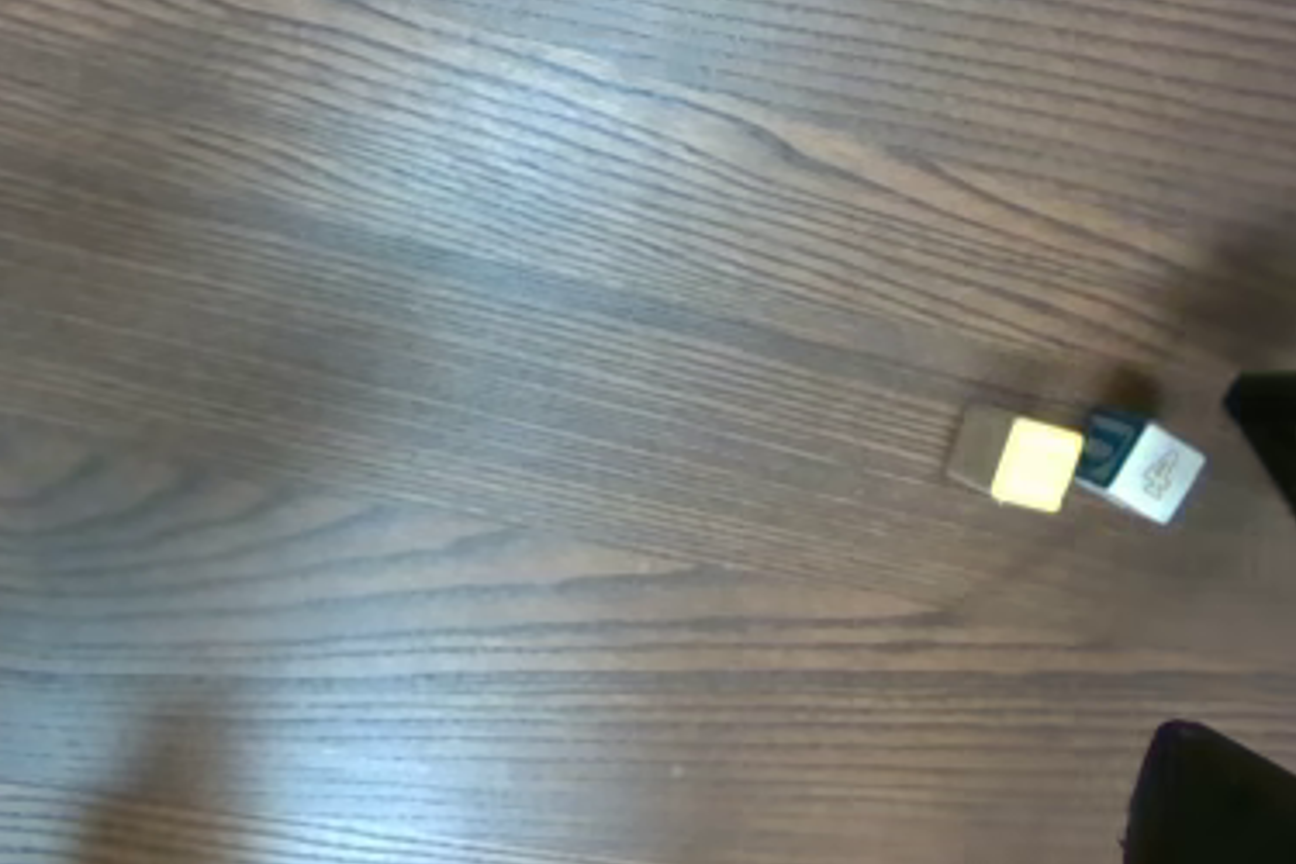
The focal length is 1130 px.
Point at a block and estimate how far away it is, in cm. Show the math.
Position in the image: (1138, 468)
Endpoints: (1086, 438), (1191, 491)
Apparent span = sqrt((1191 - 1086)**2 + (491 - 438)**2) = 118 px
Actual span ~ 4.4 cm
Depth = focal length * actual span / apparent span = 1130 * 4.4 / 118 = 42.1 cm
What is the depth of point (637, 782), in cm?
42.8
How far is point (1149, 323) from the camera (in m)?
0.431
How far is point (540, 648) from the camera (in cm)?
41.0
